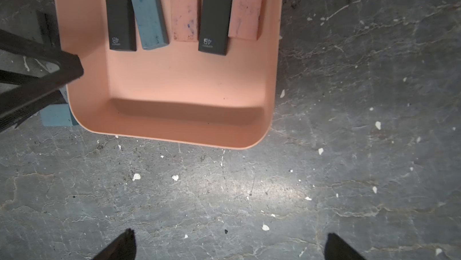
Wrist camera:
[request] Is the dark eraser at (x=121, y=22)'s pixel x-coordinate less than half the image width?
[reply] Yes.
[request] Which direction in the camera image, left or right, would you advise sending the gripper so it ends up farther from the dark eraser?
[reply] Right.
